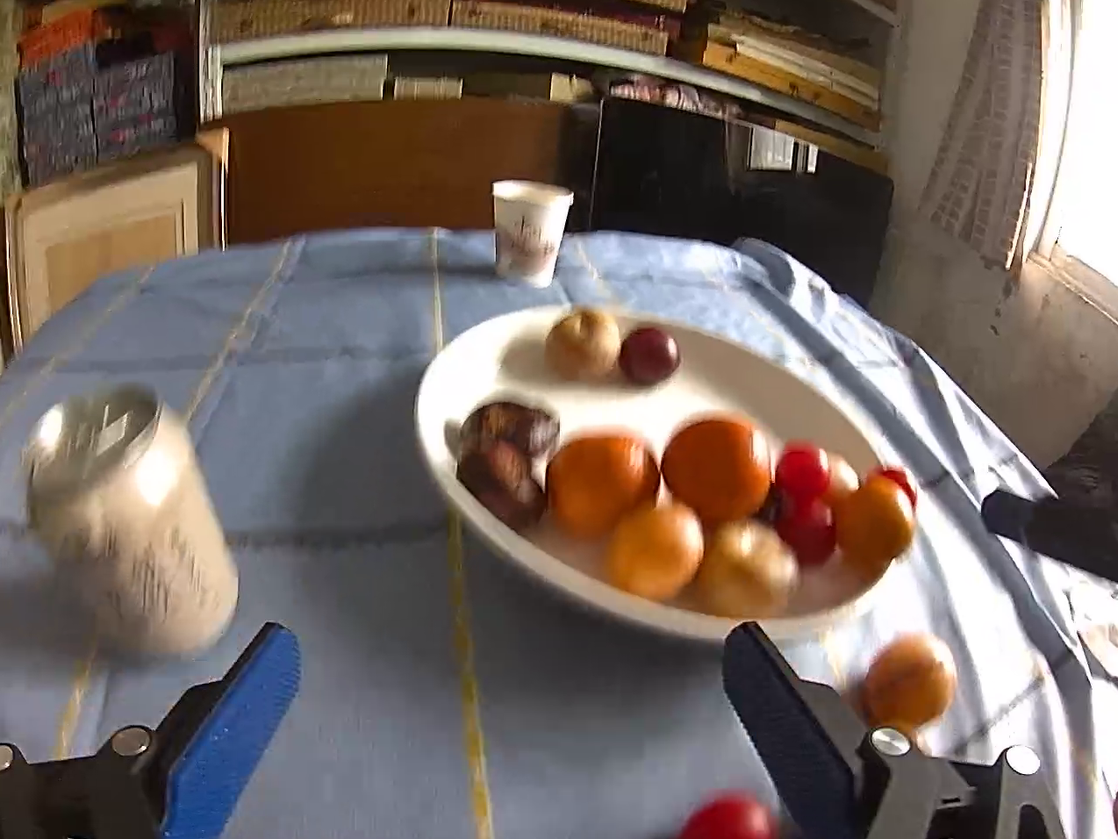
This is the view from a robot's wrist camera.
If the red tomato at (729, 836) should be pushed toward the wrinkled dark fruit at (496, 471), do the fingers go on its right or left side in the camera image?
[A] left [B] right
B

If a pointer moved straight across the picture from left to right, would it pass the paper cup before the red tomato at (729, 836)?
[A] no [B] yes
B

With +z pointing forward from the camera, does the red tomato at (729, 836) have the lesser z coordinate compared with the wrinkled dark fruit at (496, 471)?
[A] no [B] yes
B

